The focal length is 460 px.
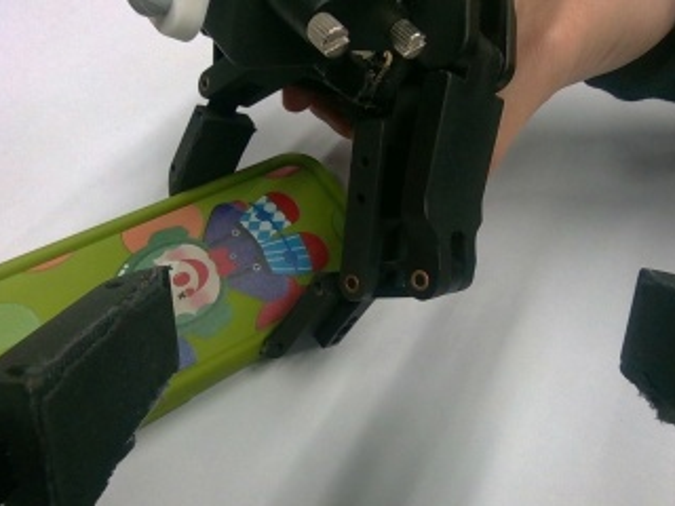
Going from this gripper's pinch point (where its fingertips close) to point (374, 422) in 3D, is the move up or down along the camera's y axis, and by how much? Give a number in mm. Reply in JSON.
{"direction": "down", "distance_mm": 50}

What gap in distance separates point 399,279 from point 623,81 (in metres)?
0.131

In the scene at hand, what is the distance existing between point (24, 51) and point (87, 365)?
0.875 feet

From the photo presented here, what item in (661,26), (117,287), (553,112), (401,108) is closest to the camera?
(117,287)

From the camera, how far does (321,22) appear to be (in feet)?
0.376

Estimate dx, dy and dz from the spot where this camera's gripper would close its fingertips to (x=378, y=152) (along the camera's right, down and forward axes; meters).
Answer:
(-0.004, -0.033, 0.005)

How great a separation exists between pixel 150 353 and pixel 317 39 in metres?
0.084

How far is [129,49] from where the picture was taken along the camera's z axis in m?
0.262

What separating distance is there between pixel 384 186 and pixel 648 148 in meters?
0.202

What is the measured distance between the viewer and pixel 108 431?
0.222ft

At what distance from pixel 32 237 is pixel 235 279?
9.0cm

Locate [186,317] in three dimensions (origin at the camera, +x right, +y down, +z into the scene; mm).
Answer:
(-52, 22, 161)

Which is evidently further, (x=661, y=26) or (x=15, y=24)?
(x=15, y=24)

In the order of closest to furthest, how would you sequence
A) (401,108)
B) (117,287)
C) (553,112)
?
(117,287)
(401,108)
(553,112)

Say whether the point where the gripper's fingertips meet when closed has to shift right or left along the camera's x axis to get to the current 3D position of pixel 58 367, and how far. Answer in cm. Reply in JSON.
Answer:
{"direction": "left", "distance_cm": 5.0}

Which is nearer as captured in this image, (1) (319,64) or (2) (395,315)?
(1) (319,64)

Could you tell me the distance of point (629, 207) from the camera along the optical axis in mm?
217

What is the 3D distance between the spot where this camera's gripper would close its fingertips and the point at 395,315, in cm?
6.7

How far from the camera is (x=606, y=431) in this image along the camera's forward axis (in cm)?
15.7

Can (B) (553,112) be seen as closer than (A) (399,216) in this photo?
No

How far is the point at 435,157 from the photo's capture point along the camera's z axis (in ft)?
0.359

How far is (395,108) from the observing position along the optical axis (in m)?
0.116

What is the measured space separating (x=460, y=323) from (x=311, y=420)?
0.223 ft

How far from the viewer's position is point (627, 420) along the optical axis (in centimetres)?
16.0

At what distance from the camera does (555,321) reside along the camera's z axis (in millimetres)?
180

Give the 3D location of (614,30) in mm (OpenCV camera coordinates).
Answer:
(91, -73, 145)

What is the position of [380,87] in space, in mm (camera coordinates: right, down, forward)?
(11, -43, 117)
